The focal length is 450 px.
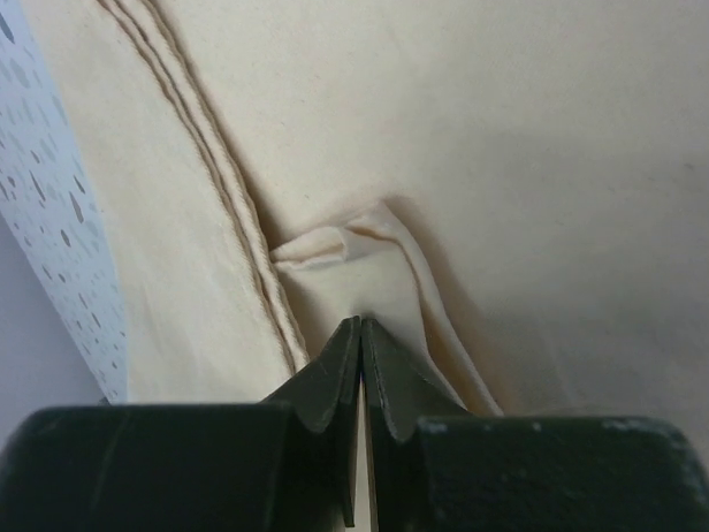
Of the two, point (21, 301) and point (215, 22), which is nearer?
point (215, 22)

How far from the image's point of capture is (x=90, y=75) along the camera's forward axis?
176mm

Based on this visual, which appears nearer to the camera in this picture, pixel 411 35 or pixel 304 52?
pixel 411 35

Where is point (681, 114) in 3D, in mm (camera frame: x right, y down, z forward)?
(49, -22, 65)

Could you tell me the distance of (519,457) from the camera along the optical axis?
0.03 metres

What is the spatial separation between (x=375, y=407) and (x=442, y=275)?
0.146ft

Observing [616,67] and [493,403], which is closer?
[616,67]

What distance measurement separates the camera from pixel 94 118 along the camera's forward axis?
19.0cm

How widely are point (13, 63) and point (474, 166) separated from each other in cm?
29.1

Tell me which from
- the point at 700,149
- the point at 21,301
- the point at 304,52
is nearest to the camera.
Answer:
the point at 700,149

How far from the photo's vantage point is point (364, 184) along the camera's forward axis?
0.12 meters

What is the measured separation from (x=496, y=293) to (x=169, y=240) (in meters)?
0.14

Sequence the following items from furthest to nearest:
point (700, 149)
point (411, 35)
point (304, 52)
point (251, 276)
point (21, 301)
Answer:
1. point (21, 301)
2. point (251, 276)
3. point (304, 52)
4. point (411, 35)
5. point (700, 149)

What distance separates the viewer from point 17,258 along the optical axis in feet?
1.94

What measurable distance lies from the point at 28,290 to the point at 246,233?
2.004 ft

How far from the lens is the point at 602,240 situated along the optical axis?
0.270 feet

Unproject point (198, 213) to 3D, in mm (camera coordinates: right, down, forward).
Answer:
(-57, -19, 168)

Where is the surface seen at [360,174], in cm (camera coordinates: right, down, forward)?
(0.2, -2.3, 11.5)

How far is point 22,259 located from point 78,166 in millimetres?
425

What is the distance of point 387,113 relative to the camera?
0.332 feet

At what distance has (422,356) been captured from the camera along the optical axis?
0.411 ft

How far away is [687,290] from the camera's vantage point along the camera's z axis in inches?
3.04

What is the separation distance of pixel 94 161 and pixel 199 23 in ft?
0.37
